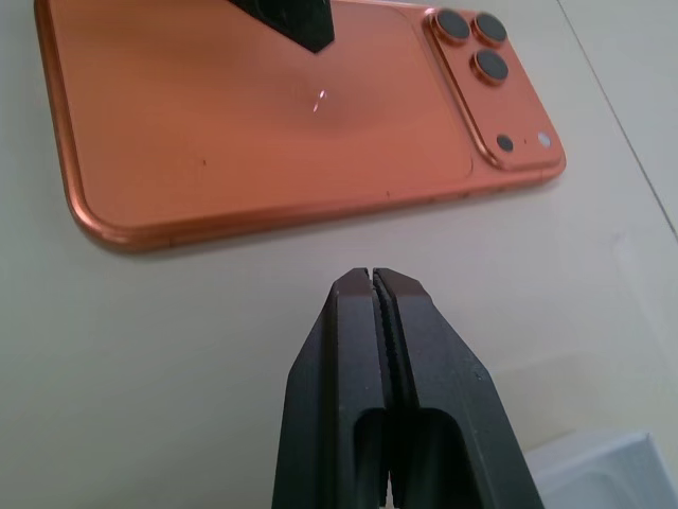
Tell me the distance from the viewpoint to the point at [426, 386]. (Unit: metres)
0.060 metres
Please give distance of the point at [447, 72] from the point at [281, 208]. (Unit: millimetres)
99 millimetres
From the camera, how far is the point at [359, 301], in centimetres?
7.6 centimetres
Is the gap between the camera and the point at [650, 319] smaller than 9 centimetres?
no
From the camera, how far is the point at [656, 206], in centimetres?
18.7 centimetres
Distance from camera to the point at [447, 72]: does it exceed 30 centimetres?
no
